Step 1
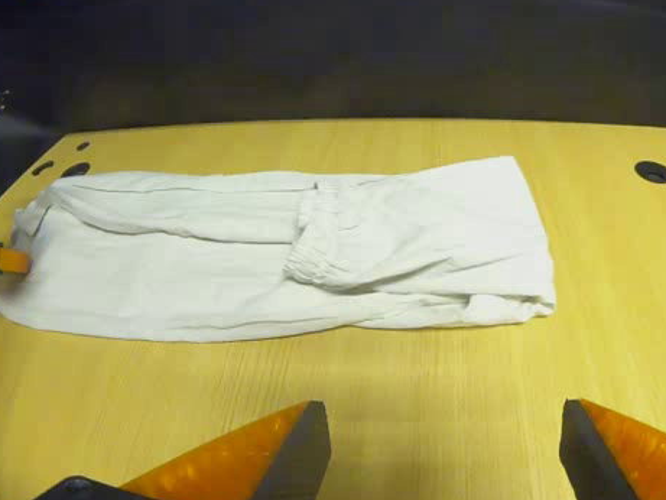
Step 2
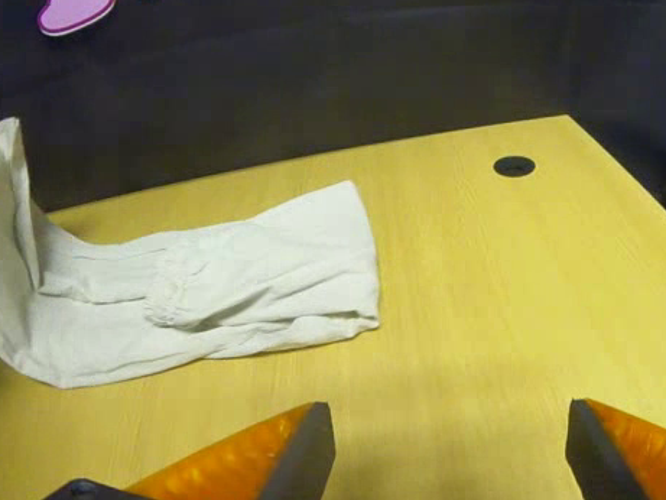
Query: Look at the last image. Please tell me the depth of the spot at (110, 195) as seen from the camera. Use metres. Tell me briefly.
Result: The depth is 0.759 m.
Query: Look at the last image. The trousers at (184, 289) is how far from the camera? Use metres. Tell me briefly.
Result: Estimated at 0.468 m.
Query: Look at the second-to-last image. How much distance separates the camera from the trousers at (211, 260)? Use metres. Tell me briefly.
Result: That's 0.492 m.
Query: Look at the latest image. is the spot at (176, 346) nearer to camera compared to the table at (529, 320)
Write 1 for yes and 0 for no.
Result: 0
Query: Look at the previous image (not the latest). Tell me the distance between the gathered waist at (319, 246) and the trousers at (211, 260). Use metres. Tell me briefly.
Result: approx 0.140 m
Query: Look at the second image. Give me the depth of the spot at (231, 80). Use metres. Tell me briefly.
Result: The camera is 0.594 m from the spot at (231, 80).
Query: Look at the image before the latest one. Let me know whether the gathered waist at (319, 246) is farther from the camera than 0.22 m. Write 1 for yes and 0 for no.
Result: 1
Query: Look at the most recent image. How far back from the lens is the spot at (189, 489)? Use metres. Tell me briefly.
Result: The spot at (189, 489) sits about 0.102 m away.
